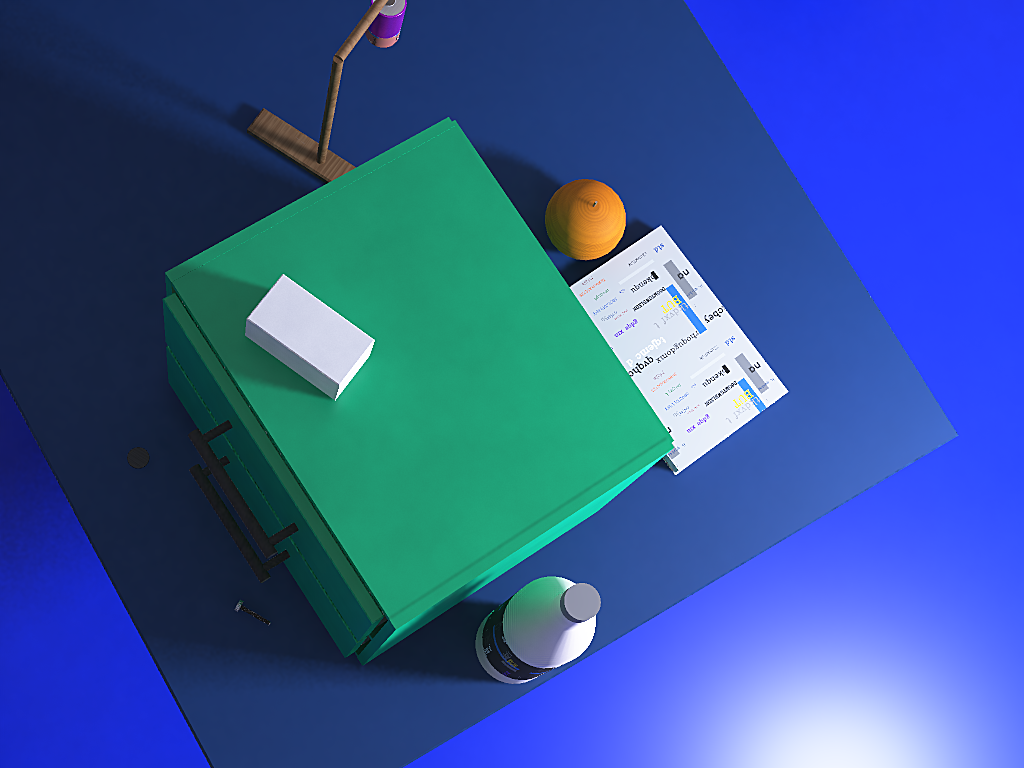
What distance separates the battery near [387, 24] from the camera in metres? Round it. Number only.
1.5
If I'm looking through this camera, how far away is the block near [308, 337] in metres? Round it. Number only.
1.3
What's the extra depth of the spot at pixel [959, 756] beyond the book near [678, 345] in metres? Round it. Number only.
0.6
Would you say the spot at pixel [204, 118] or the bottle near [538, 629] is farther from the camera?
spot at pixel [204, 118]
